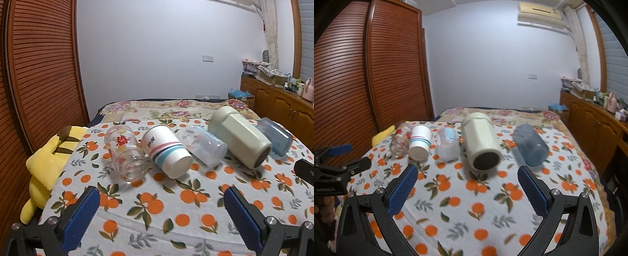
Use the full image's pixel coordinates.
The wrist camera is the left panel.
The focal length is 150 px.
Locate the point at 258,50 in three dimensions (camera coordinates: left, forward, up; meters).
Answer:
(-1.636, 1.889, 1.339)

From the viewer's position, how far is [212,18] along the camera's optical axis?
169.9cm

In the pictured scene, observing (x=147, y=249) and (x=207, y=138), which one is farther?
(x=207, y=138)

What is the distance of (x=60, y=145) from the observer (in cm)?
51.4

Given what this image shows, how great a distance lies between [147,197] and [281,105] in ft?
5.898

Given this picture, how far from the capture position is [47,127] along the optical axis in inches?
27.72

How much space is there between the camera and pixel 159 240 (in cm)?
15.6

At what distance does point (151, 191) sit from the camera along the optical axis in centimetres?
23.1

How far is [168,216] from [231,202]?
13.0 centimetres

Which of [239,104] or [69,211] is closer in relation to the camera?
[69,211]

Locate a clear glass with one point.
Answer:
(126, 153)

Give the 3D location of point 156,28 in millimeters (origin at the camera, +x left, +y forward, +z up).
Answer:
(16, 1785, 1360)

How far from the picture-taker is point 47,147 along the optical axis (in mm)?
455

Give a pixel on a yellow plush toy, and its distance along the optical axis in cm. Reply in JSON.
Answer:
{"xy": [46, 163], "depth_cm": 39.3}

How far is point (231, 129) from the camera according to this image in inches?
11.05

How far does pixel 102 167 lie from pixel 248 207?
0.887 feet

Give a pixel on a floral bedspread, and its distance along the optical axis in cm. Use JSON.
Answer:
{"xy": [163, 109], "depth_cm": 129.0}

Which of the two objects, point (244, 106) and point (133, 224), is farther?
point (244, 106)

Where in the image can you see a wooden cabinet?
[296, 113]

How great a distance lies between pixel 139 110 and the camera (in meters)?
1.267

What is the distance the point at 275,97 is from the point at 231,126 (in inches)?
66.00

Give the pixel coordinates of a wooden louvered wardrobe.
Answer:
(26,78)

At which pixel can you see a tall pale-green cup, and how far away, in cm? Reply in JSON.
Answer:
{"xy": [239, 138], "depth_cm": 26.1}
